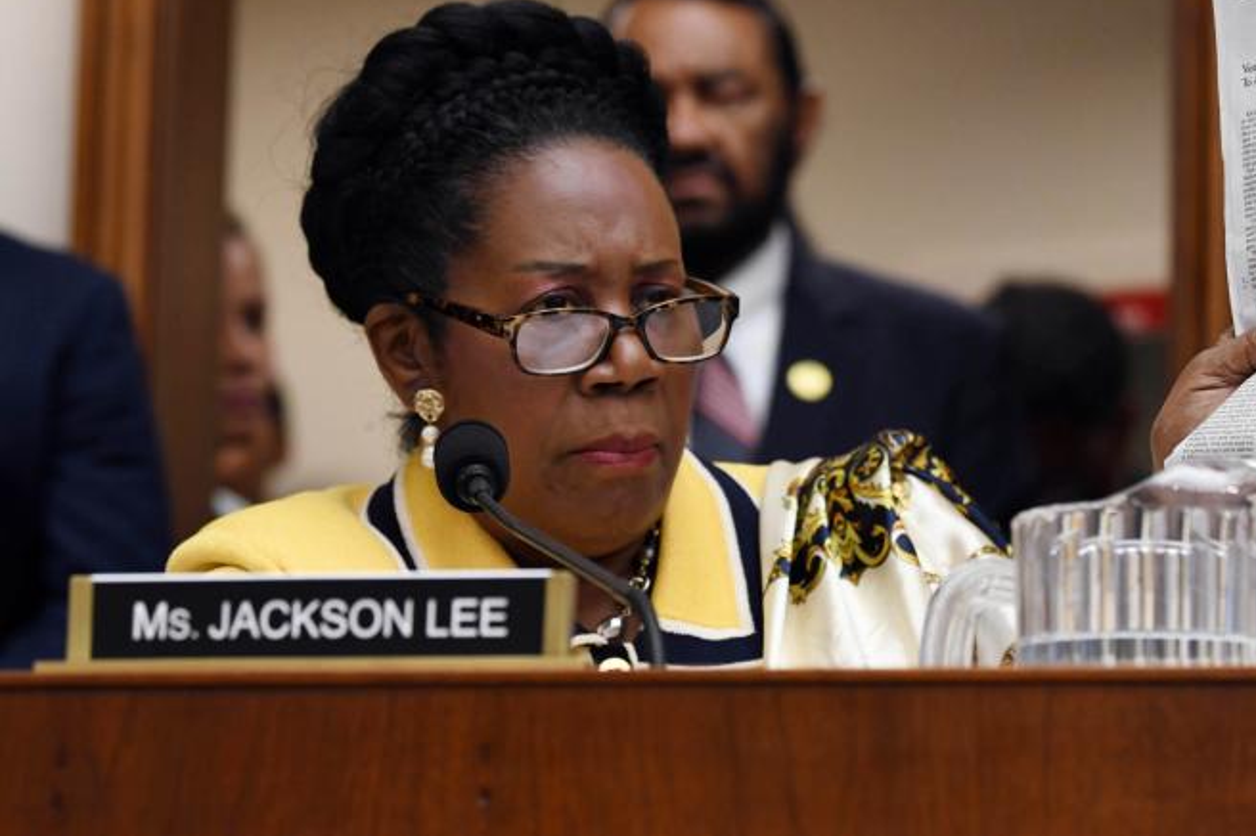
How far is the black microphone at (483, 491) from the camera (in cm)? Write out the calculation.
Edges: (439, 430), (656, 667)
True size across the line of sight ≈ 19.7 cm
Size in pixels = √((656 − 439)² + (667 − 430)²) = 321 px
Focal length ≈ 6350 px
Distance = focal length × true size ÷ size in pixels = 6350 × 19.7 ÷ 321 = 389.7 cm
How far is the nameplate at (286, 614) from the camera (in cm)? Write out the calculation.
Edges: (69, 620), (573, 617)
True size across the line of sight ≈ 22.8 cm
Size in pixels = √((573 − 69)² + (620 − 617)²) = 504 px
Distance = focal length × true size ÷ size in pixels = 6350 × 22.8 ÷ 504 = 287.3 cm
